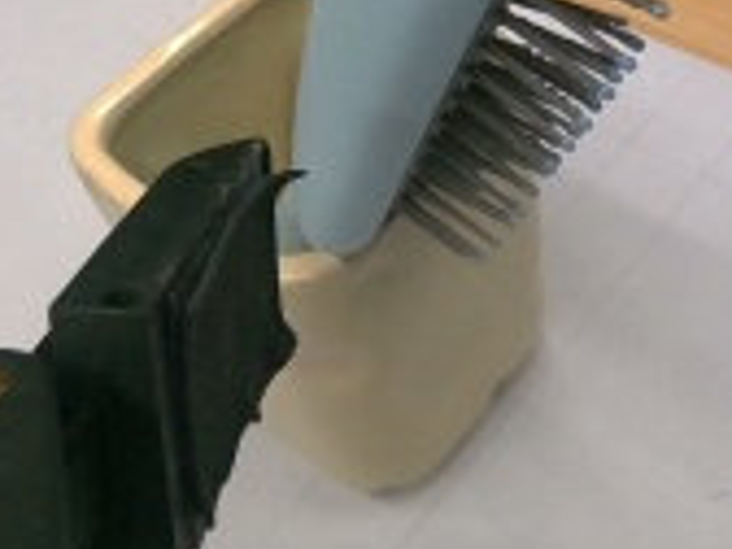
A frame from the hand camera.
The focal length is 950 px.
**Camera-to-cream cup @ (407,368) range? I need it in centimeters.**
21.5 centimeters

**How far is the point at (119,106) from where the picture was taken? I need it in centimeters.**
21.5 centimeters

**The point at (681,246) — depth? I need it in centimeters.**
29.1 centimeters

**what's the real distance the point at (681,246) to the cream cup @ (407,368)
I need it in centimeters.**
12.2 centimeters

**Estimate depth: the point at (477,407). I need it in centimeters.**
25.7 centimeters

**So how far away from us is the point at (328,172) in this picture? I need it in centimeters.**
14.6 centimeters

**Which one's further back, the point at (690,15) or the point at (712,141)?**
The point at (690,15)

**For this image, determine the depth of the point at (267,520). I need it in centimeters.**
26.7 centimeters

